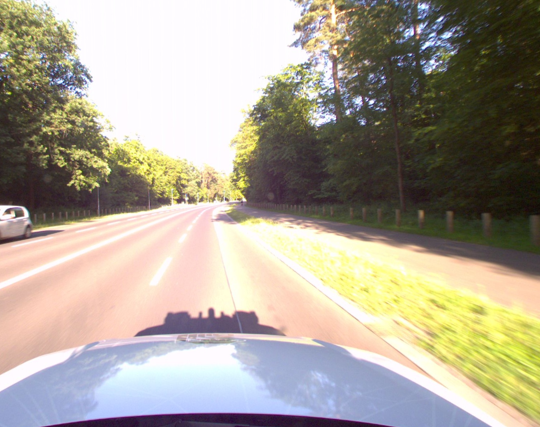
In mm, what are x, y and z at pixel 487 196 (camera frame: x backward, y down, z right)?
(-14513, -645, 7632)

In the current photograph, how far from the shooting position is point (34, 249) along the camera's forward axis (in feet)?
33.6

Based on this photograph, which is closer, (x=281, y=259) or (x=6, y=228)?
(x=281, y=259)

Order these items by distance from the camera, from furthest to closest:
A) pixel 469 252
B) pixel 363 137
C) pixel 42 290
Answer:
1. pixel 363 137
2. pixel 469 252
3. pixel 42 290

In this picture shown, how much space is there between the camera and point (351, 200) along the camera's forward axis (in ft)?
90.4

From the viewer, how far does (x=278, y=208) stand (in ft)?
138

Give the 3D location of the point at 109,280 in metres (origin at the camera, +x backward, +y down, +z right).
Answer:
(-6.43, 1.31, -3.17)

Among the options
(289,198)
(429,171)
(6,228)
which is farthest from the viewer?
(289,198)

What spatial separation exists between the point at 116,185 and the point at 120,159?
1376 cm

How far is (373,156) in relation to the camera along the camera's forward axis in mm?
21831

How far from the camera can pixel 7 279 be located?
6.14 metres

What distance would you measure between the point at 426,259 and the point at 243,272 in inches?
171

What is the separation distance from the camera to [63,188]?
1360 inches

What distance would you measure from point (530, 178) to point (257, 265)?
11115 millimetres

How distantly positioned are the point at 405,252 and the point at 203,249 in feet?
18.0

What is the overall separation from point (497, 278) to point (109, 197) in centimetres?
4800

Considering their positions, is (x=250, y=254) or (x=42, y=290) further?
(x=250, y=254)

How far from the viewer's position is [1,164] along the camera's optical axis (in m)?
24.0

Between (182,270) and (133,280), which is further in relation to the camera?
(182,270)

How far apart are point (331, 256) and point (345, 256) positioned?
1.05 ft

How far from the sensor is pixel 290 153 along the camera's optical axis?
32.4 metres

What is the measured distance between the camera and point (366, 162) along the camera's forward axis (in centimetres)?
2341

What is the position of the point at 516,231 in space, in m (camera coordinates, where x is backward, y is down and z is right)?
(-12.00, 0.51, 7.04)
